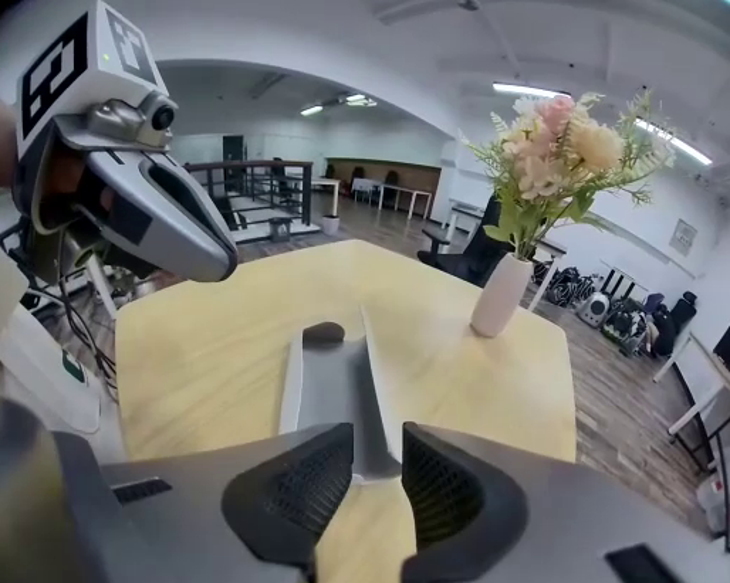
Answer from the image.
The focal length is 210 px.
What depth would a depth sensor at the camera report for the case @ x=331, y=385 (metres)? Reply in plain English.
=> Roughly 0.20 meters.
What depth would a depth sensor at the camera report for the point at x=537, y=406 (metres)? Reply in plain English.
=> Roughly 0.20 meters.
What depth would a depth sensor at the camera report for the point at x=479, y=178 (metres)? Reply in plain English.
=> Roughly 4.29 meters.
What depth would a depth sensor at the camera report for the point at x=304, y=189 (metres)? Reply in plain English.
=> Roughly 3.01 meters.
